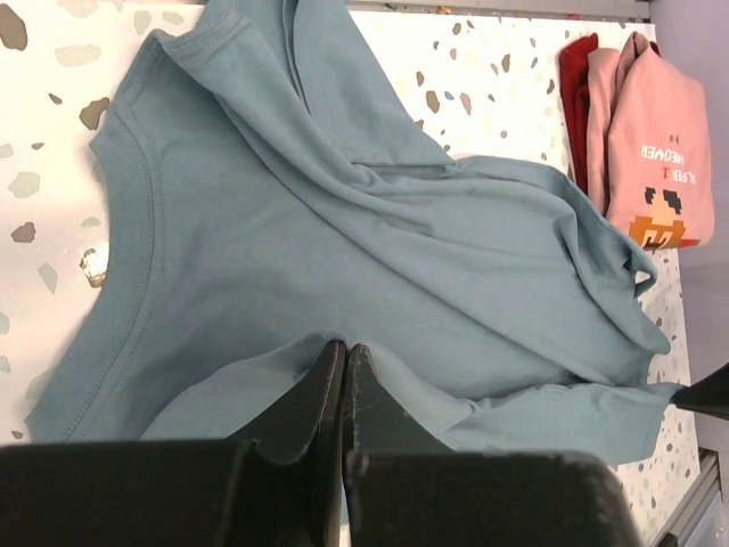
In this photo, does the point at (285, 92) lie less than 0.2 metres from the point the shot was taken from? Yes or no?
No
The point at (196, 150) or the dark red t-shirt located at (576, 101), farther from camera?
The dark red t-shirt located at (576, 101)
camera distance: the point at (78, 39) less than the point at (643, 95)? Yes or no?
Yes
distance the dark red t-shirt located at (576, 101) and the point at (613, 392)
0.319 metres
